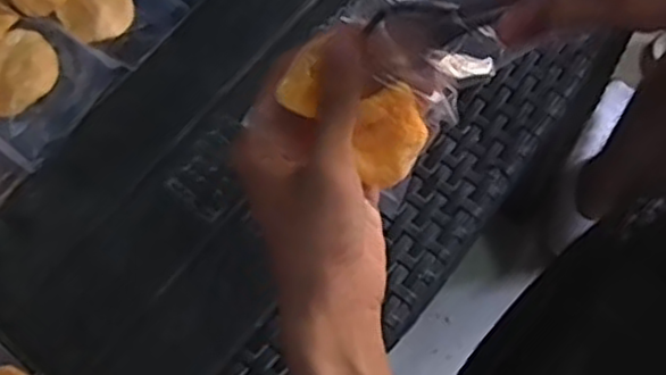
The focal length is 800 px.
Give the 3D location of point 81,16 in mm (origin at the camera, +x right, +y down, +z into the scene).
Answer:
(-180, -122, 557)

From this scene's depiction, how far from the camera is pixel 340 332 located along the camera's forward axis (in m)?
0.363

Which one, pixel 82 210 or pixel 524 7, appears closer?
pixel 524 7

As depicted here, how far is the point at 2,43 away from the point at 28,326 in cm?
20.4

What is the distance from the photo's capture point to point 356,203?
14.17 inches

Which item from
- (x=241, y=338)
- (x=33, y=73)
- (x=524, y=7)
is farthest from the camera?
(x=33, y=73)

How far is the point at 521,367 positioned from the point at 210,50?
310mm

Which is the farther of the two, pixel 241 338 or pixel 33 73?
pixel 33 73

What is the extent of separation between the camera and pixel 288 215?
357 millimetres

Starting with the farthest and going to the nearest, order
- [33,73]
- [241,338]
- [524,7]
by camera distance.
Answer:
[33,73]
[241,338]
[524,7]

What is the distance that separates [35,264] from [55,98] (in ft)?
0.391

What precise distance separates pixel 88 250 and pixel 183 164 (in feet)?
0.273

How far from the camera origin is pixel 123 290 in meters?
0.507

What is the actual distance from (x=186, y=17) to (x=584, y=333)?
1.149ft

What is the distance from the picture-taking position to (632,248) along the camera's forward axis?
557mm

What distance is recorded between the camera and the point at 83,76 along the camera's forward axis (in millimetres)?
554

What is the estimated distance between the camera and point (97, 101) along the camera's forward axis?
1.803ft

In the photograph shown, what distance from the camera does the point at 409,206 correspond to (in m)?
0.515

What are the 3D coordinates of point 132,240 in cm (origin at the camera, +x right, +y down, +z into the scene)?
(-13.1, 3.4, 51.8)

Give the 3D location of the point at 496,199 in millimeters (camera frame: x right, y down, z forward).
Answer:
(105, 7, 519)

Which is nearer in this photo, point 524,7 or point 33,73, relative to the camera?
point 524,7

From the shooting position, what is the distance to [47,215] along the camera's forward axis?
52.2 centimetres

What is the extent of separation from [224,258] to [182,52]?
15.5 centimetres
